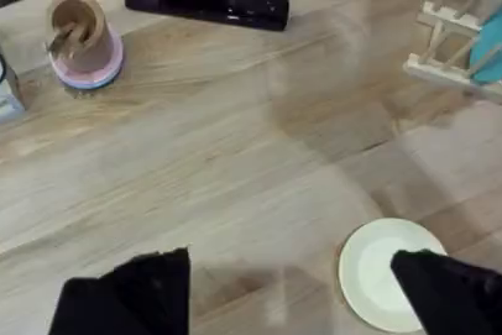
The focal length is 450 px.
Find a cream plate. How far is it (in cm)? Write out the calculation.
Position in the image: (388, 235)
Edge pixels: (370, 324), (403, 220)
Span in the image = √((403 - 370)² + (324 - 220)²) = 109 px
Physical span ≈ 11.2 cm
Distance = focal length × physical span / span in the image = 450 × 11.2 / 109 = 46.2 cm
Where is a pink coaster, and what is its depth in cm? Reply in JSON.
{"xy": [84, 80], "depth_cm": 48.2}
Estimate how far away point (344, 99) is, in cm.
49.9
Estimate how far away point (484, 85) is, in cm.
48.7
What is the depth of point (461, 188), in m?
0.480
